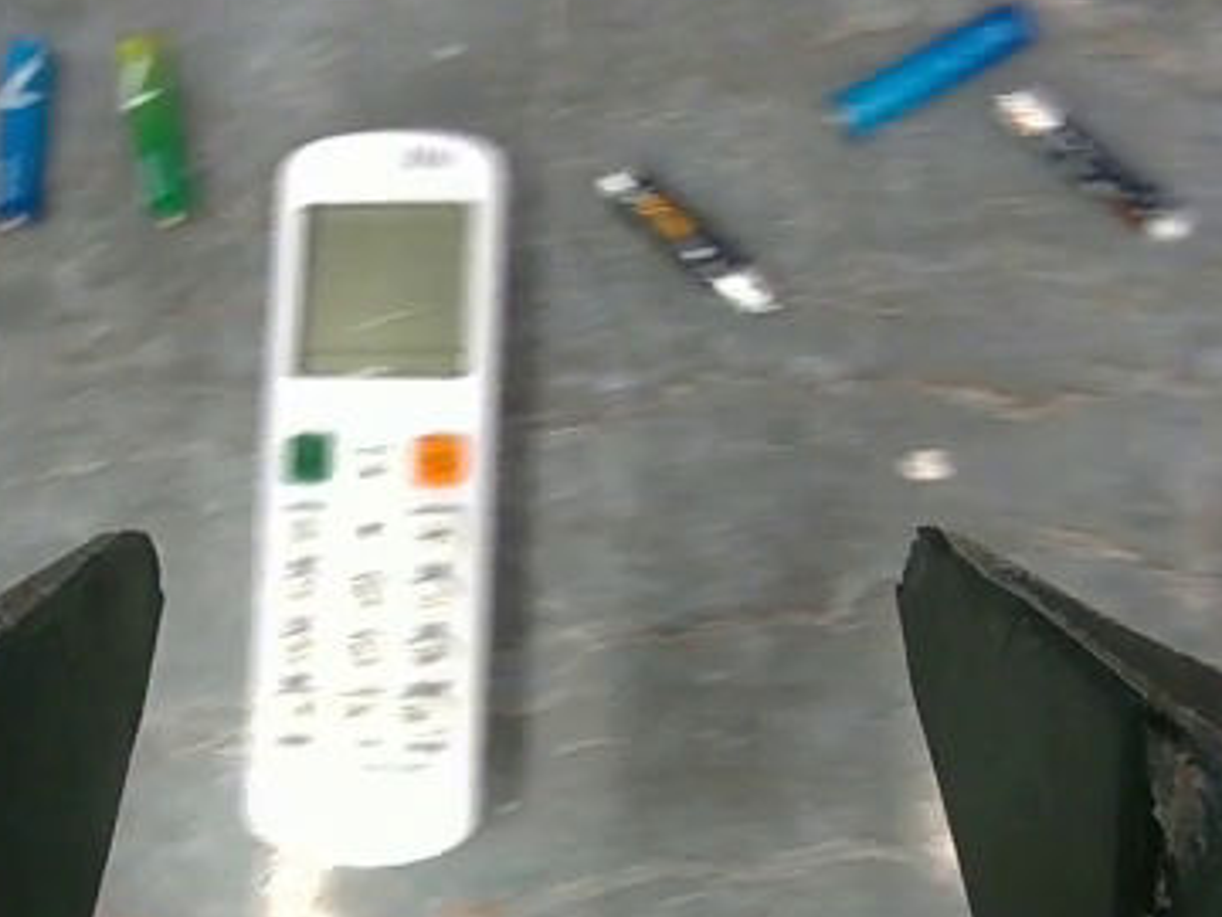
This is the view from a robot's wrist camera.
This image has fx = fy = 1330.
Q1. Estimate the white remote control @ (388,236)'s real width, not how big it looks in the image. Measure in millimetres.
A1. 47

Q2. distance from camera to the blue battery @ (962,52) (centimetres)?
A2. 26.7

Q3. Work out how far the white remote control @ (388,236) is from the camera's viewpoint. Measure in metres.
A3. 0.270

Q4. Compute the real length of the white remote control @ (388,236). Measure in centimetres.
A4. 14.5

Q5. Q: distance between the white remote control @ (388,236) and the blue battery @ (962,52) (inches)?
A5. 4.8

